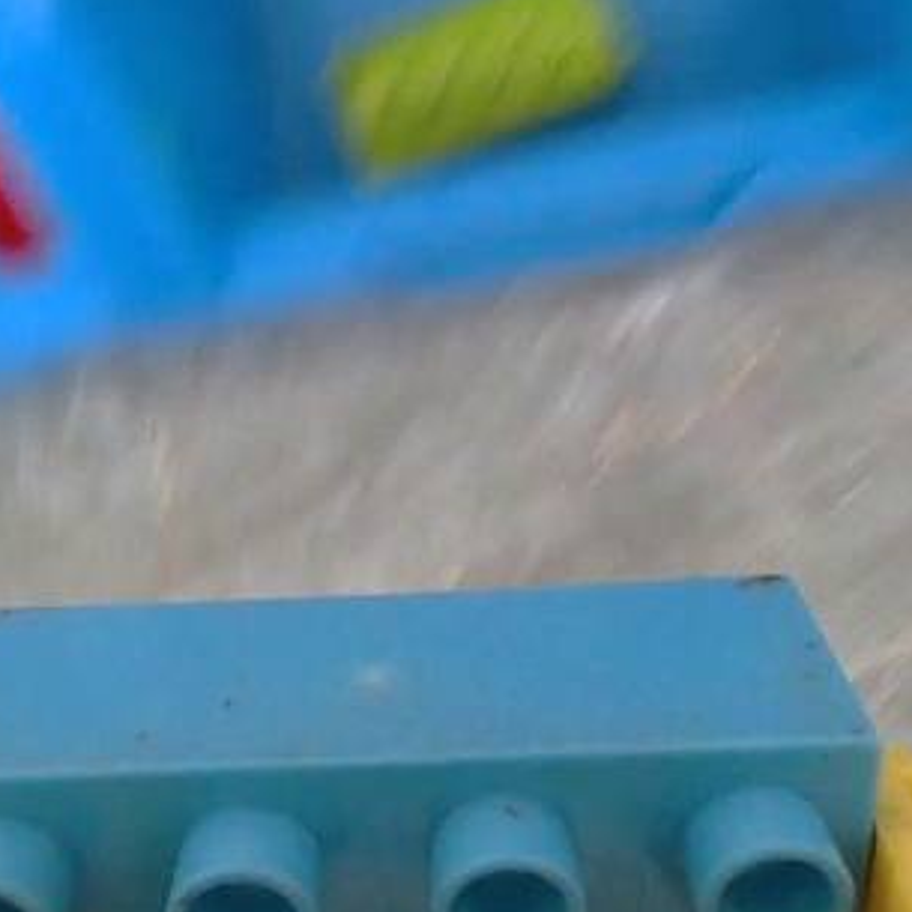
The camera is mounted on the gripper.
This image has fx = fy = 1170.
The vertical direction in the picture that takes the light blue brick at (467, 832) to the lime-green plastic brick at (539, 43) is up.
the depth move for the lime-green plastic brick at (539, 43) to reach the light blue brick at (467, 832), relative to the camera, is closer
